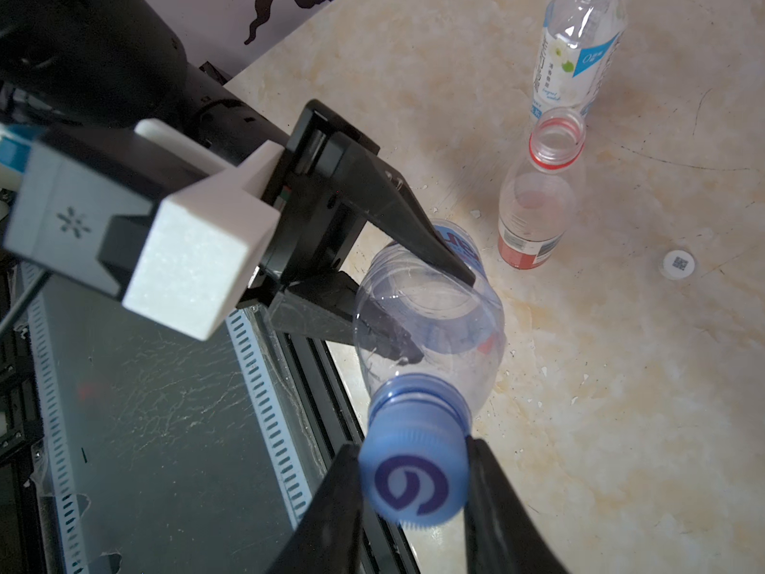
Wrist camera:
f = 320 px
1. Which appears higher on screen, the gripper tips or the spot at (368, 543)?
the gripper tips
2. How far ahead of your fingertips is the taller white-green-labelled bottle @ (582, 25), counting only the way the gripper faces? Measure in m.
0.239 m
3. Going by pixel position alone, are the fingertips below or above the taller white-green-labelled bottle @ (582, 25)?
below
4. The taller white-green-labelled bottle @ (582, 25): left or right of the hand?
right
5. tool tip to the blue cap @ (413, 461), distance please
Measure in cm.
1.7 cm
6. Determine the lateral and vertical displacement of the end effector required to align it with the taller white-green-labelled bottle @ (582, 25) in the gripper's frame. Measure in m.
0.130 m right, then 0.138 m up
